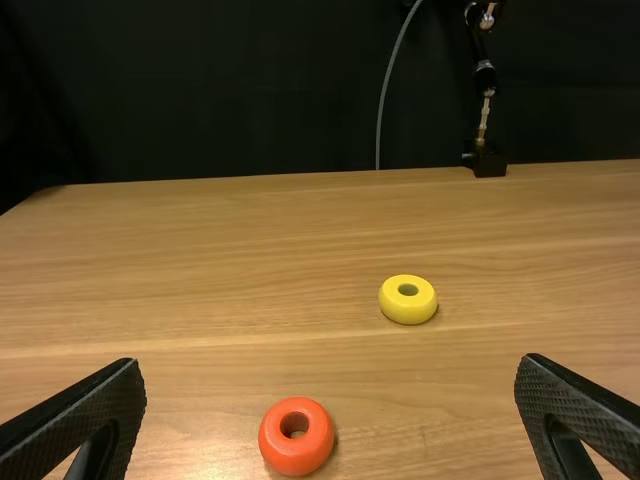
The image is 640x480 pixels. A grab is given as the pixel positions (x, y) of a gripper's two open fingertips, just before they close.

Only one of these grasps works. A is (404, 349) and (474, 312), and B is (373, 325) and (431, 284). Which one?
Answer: B

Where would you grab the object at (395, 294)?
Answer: [[366, 300], [449, 311]]

